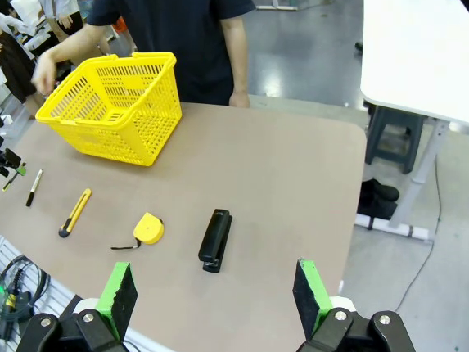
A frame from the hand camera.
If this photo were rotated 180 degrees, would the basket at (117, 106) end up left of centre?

no

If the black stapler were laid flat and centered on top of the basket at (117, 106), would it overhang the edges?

no

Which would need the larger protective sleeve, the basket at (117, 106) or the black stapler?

the basket

